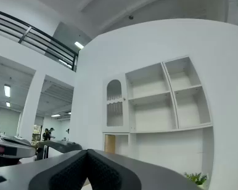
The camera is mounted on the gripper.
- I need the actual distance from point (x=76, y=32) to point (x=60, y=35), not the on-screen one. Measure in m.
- 0.786 m
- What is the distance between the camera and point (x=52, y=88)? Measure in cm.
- 238.8 cm
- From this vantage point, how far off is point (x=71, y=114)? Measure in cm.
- 182.9 cm
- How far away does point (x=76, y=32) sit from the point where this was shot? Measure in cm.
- 356.9 cm
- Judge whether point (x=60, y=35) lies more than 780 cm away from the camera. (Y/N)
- N
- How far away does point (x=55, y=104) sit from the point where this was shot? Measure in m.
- 3.694 m
